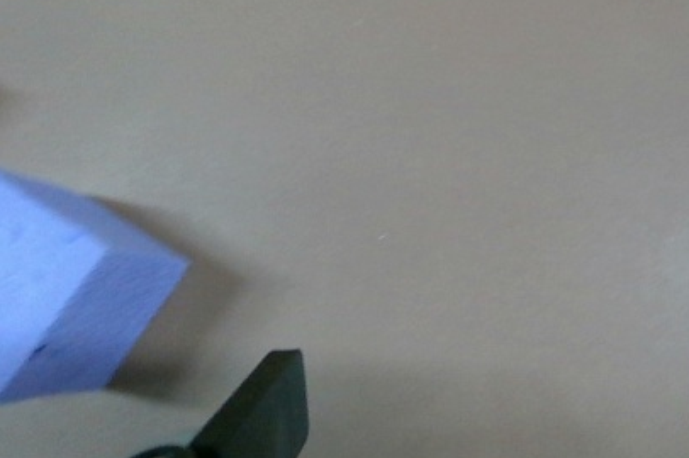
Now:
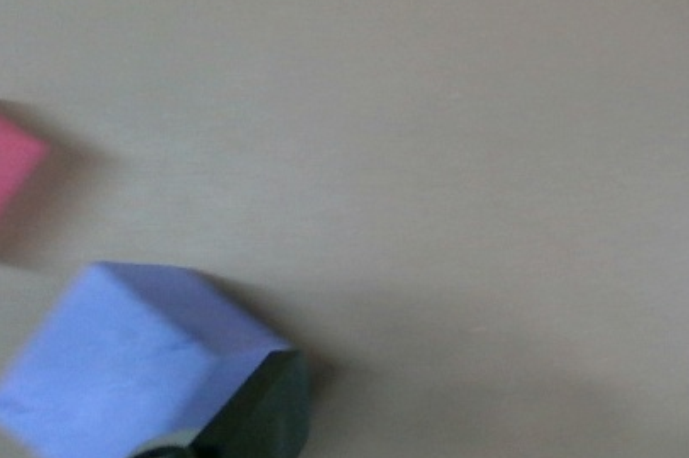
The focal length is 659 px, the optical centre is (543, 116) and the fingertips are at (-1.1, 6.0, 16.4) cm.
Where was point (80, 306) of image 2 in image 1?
out of view
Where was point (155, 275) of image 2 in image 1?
[51, 190]
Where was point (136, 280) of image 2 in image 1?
[30, 186]
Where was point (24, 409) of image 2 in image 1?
out of view
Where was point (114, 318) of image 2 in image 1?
[3, 214]
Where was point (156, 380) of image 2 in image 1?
[44, 274]
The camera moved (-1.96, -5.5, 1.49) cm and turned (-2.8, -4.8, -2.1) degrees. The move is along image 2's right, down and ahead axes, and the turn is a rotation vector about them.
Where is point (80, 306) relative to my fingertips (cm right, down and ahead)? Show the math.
Match in image 1: out of view, so can't triangulate
Depth by eye ≈ 23.2 cm
Right of the camera ≈ -16.5 cm
Down from the camera ≈ 6.8 cm
From the fingertips = (right, down, depth) − fingertips = (-16.5, 6.8, 23.2) − (-1.1, 6.0, 16.4) = (-15.4, 0.8, 6.8) cm
Would the fingertips close on that exact spot? no
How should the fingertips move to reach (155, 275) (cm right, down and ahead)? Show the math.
Match in image 1: (51, 190)
Lens distortion: small
Corrected for the turn = (51, 190) rotated by (2.8, 4.8, 2.1) degrees = (132, 138)
Disparity in y = 138 − 275 = -137 px
Pixels from centre = 138 − 116 = 22 px
Depth = (focal length × move down − pixels from centre × move ahead) ÷ disparity = (659 × (-5.5) − 22 × 1.49) ÷ (-137) = (-3624.5 − 32.78) ÷ (-137) = -3657.28 ÷ (-137) = 26.7 cm
Right of the camera ≈ -16.0 cm
Down from the camera ≈ 6.5 cm
From the fingertips = (right, down, depth) − fingertips = (-16.0, 6.5, 26.7) − (-1.1, 6.0, 16.4) = (-14.9, 0.5, 10.3) cm
Would the fingertips close on that exact spot? no
